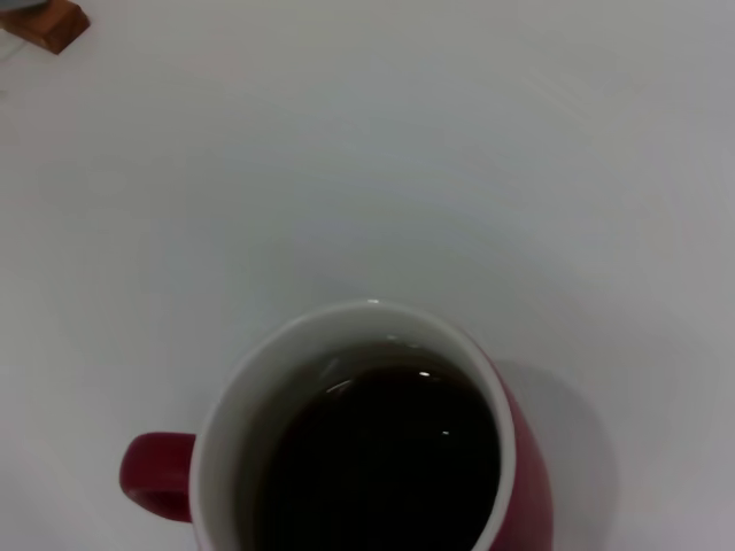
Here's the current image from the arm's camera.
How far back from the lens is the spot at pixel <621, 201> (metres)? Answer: Around 0.285 m.
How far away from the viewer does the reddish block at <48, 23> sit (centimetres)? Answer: 41.2 cm or so.
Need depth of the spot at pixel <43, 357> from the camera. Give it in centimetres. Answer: Depth: 30.5 cm.
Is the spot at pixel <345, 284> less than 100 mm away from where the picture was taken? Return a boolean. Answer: false
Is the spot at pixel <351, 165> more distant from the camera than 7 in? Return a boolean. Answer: true
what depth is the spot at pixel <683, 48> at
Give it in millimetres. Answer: About 321 mm from the camera.
